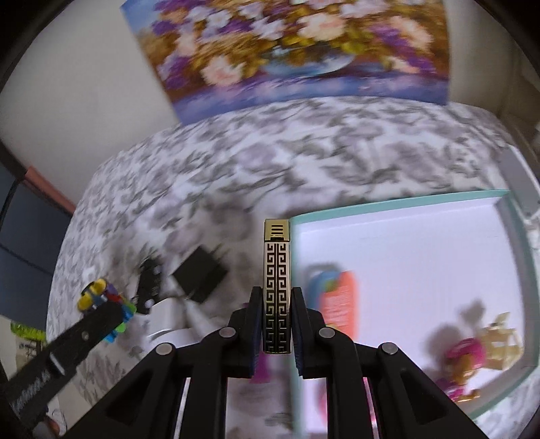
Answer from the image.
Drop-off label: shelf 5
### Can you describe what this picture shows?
A black gripper reaches over flower-print fabric holding a white bin with a teal rim and several colourful objects, with a few dark items lying beside it.

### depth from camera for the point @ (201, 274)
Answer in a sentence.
I'd say 19.6 centimetres.

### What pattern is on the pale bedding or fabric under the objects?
It has a scattered print of small purple and grey flowers.

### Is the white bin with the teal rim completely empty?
No, there are several colourful objects inside it.

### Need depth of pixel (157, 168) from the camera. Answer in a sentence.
It's about 35.9 centimetres away.

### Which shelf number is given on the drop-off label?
The drop-off label gives shelf 5.

